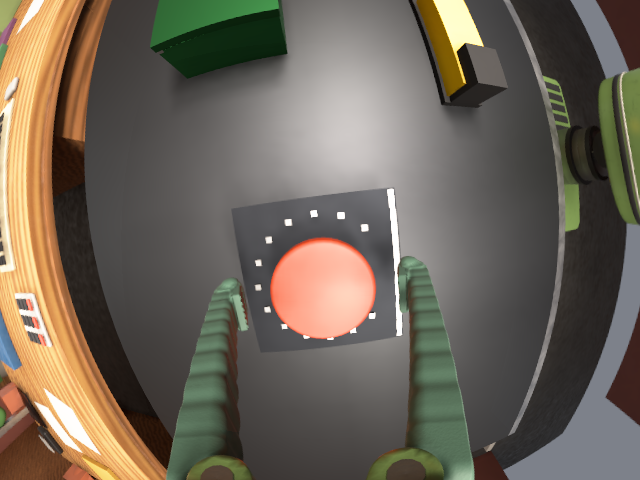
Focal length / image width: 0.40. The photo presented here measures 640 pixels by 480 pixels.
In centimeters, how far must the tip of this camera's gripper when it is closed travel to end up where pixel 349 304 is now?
3.2

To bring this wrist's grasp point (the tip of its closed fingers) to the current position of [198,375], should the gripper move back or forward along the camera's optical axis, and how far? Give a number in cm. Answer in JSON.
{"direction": "back", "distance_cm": 13.9}

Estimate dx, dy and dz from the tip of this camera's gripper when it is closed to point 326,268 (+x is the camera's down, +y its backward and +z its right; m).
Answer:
(-0.019, 0.003, 0.005)

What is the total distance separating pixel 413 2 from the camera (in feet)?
0.867

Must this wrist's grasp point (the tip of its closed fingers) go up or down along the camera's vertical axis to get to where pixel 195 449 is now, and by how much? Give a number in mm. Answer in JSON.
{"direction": "down", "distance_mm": 17}

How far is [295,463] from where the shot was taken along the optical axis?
41.2 cm

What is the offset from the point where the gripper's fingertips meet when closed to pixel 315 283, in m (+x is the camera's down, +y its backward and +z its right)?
(-0.005, 0.001, -0.005)

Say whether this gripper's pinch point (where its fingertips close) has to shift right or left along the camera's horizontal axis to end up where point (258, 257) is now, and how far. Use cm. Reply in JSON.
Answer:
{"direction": "left", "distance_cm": 6.9}

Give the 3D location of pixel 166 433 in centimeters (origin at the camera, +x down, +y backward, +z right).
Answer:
(137.4, -118.4, -109.0)

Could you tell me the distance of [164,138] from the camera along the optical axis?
1.026ft

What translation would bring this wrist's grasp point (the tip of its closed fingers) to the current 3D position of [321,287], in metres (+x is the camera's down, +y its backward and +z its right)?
(-0.001, 0.001, 0.001)

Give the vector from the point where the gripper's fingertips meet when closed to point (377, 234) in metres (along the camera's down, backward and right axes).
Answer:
(-0.051, -0.041, 0.062)

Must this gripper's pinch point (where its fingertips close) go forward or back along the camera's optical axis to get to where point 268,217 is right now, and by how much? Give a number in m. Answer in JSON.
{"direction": "forward", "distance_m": 0.038}

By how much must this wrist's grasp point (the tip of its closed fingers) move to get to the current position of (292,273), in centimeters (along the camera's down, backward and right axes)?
(-1.4, 0.3, -2.5)

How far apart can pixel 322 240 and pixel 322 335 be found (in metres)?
0.094

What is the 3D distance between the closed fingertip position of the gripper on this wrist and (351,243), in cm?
6.8

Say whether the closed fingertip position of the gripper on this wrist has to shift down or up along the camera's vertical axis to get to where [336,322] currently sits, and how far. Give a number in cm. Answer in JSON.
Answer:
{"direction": "down", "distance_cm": 3.5}

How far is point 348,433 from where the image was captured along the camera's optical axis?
1.292 ft

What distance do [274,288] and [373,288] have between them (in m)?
0.092

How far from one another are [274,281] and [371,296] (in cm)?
9.2
